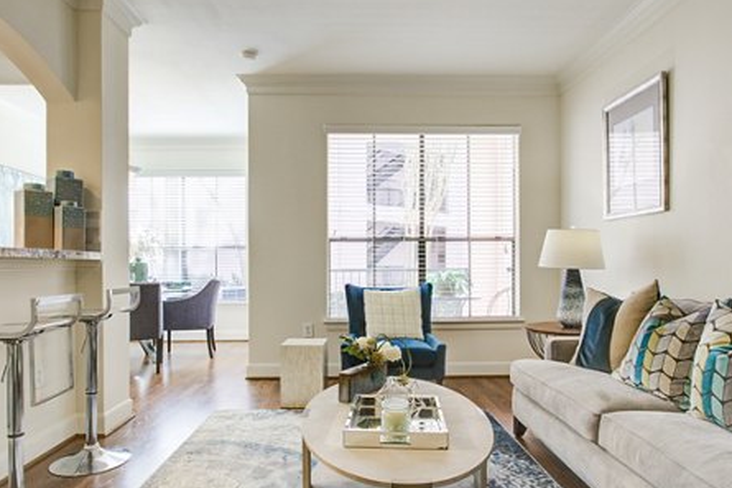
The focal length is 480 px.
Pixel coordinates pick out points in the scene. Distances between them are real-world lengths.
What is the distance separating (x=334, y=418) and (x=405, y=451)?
43 cm

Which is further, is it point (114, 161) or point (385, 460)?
point (114, 161)

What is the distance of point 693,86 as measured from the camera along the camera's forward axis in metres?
2.77

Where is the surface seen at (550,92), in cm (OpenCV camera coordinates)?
(168, -138, 447)

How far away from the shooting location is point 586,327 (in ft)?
9.07

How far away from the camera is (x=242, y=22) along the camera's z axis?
3.37 metres

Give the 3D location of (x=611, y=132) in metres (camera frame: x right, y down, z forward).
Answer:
(1.80, -0.82, 3.59)

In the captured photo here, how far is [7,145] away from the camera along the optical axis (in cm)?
522

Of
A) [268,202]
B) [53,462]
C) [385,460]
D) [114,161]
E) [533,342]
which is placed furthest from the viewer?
[268,202]

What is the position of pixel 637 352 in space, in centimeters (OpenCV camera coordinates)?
(129, 52, 227)

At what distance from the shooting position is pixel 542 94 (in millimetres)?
4472

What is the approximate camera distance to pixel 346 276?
4.46 m

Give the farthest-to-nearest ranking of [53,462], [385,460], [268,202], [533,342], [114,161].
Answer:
[268,202]
[533,342]
[114,161]
[53,462]
[385,460]

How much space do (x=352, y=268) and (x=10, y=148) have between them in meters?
4.12

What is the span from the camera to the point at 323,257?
431cm

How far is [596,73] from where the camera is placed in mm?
3857

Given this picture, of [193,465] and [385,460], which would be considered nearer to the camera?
[385,460]

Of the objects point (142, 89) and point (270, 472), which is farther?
point (142, 89)

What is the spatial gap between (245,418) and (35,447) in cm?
118

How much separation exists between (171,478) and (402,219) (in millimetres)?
2933

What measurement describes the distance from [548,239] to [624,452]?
192cm

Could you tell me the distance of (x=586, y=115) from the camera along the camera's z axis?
4004mm

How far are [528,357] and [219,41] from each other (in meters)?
3.73
